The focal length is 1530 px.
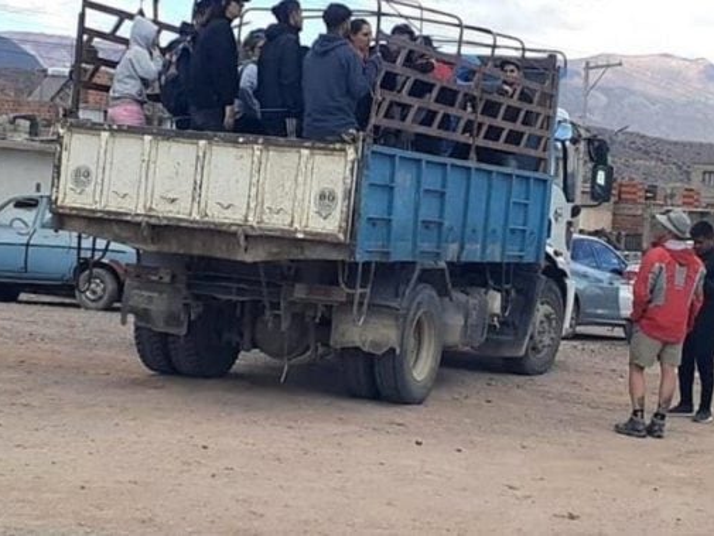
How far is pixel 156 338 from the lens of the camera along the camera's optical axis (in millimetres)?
12128

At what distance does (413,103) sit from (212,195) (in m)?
1.64

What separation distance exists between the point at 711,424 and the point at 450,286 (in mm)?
2365

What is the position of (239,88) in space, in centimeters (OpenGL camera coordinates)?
(-87, 133, -1134)

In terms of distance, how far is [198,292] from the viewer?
1125 centimetres

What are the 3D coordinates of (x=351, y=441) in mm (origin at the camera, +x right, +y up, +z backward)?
(-36, -1114, -9810)

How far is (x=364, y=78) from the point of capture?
10.6 m

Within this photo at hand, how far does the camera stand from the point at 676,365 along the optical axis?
11173 millimetres

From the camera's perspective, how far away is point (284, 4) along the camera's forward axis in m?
11.4

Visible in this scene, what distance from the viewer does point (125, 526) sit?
22.9ft

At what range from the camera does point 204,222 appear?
10.4 meters

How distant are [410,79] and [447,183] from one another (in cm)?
99

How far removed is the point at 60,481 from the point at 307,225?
2.93 meters

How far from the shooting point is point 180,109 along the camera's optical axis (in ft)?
37.9

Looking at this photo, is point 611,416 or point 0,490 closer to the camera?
point 0,490

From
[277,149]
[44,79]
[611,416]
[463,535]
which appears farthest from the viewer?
[44,79]

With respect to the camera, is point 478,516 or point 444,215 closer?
point 478,516

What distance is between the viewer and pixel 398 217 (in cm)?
1075

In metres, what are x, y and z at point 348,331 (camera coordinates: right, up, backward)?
(-0.06, -0.45, -10.88)

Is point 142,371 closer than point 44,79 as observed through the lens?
Yes

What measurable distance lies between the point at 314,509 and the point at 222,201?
128 inches

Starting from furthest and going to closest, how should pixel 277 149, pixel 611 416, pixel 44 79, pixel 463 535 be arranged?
1. pixel 44 79
2. pixel 611 416
3. pixel 277 149
4. pixel 463 535

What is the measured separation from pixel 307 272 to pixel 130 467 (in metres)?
2.82
